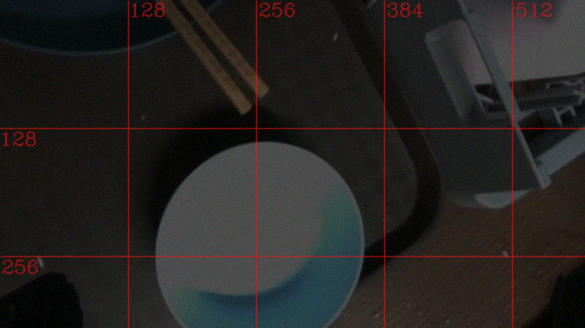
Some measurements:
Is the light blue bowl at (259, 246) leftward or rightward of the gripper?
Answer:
left
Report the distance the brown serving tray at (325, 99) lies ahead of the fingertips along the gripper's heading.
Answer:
approx. 10.2 inches
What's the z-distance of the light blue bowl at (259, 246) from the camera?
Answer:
approx. 13.3 inches
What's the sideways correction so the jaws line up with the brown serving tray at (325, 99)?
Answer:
right by 0.4 inches
